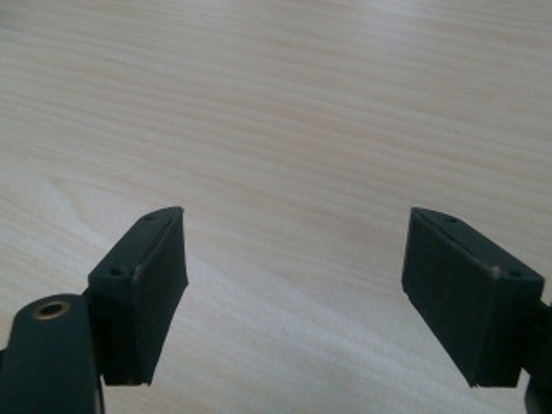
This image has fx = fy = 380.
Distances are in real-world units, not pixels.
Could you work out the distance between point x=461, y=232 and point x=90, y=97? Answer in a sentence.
The vector from point x=461, y=232 to point x=90, y=97 has a length of 9 in.
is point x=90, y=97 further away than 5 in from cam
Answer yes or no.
yes
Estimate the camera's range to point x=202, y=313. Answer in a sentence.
The camera's distance to point x=202, y=313 comes out to 6 in.
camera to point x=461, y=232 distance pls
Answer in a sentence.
The distance from the camera to point x=461, y=232 is 3 in.
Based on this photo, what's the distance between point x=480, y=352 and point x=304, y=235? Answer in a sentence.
Between point x=480, y=352 and point x=304, y=235, the distance is 4 in.
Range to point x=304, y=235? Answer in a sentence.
The estimated depth of point x=304, y=235 from the camera is 7 in.
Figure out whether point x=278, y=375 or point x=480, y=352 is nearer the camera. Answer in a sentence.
Weighing point x=480, y=352 against point x=278, y=375 for camera distance, the nearer is point x=480, y=352.
